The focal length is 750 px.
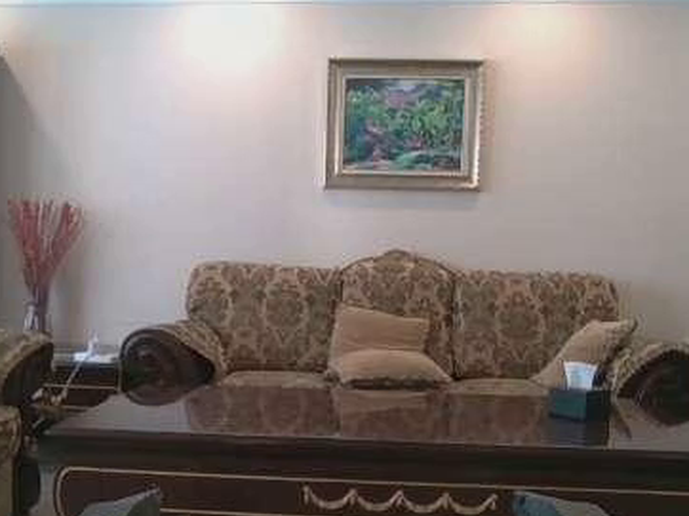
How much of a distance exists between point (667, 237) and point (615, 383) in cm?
120.6

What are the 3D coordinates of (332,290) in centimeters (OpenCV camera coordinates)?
(-6.3, 16.1, 361.6)

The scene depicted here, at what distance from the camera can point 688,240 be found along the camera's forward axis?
3.839 metres

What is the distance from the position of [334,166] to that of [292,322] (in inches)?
34.46

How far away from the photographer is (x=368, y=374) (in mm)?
2930

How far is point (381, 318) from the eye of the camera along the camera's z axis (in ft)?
11.529

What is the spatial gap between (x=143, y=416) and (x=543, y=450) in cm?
100.5

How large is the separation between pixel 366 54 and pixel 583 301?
164.5 centimetres

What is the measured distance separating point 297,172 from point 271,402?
192.8 centimetres

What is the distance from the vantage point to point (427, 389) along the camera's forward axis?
288.2 cm

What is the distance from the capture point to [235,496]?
173.5 centimetres

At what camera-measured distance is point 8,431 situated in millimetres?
2210

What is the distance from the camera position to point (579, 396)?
2.047 meters

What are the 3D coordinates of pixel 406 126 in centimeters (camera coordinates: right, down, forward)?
(30.9, -66.0, 390.7)

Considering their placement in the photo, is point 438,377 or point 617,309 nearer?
point 438,377

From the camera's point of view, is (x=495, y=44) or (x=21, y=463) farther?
(x=495, y=44)

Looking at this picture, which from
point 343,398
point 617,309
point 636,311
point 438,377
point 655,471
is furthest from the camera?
point 636,311

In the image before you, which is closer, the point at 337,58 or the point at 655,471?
the point at 655,471

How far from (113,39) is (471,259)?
2193 mm

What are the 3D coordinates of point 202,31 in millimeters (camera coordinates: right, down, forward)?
(-740, -1168, 3961)

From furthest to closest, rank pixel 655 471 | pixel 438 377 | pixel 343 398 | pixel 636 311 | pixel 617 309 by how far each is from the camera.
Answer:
pixel 636 311 → pixel 617 309 → pixel 438 377 → pixel 343 398 → pixel 655 471

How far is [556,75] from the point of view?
153.56 inches

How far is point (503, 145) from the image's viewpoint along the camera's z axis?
3892 millimetres
